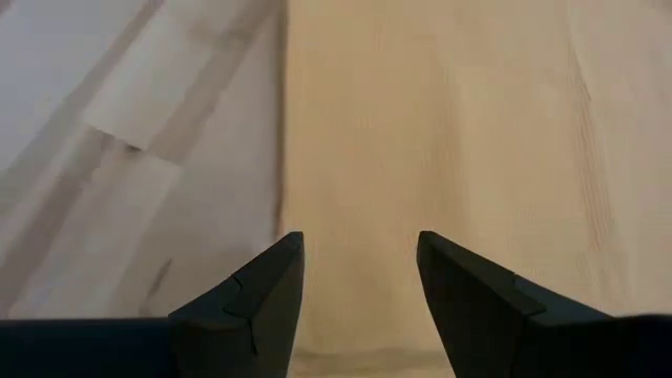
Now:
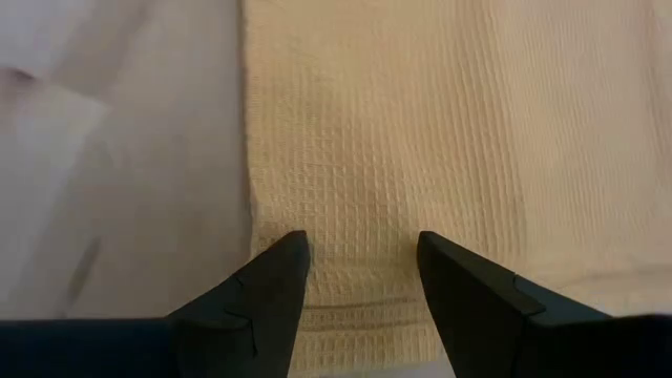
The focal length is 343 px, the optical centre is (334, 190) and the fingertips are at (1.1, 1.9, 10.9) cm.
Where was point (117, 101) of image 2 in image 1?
[190, 165]
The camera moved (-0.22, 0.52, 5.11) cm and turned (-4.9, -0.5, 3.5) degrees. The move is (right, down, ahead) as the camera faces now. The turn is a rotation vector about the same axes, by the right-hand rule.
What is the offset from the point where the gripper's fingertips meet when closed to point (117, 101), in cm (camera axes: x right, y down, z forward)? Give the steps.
Same point in image 1: (190, 165)
Lens distortion: small
Without the rotation = (190, 165) rotated by (4.9, 0.5, -3.5) degrees = (190, 144)
Parallax in x = 190 - 117 = 73 px
Pixels from centre = 190 - 334 = -144 px
Depth = (focal length * move right - pixels from centre * move ahead) / parallax = (343 * (-0.22) - (-144) * 5.11) / 73 = (-75.46 - (-735.84)) / 73 = 660.38 / 73 = 9.0 cm
Right of the camera = (x - centre x) * depth / focal length = (117 - 334) * 9.0 / 343 = -5.7 cm
Down from the camera = (y - centre y) * depth / focal length = (101 - 190) * 9.0 / 343 = -2.3 cm
From the fingertips = (right, down, depth) - fingertips = (-5.7, -2.3, 9.0) - (1.1, 1.9, 10.9) = (-6.8, -4.2, -1.9) cm
Between the fingers? no
